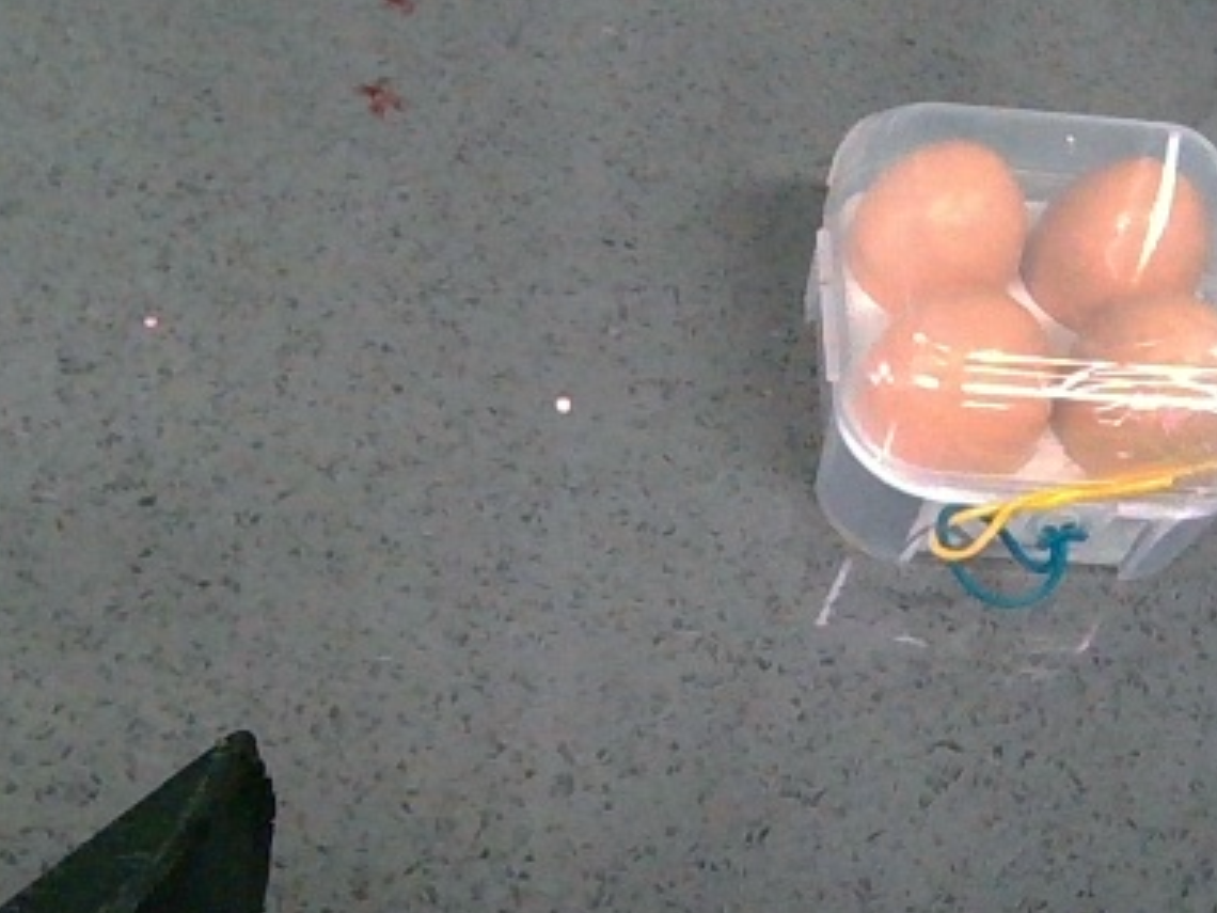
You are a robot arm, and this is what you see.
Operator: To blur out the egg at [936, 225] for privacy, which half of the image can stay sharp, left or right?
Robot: left
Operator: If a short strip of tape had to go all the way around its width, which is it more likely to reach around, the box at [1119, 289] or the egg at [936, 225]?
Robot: the egg
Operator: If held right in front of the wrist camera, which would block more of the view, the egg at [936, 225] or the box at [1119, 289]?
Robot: the box
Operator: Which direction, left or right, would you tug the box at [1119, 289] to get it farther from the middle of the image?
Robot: right
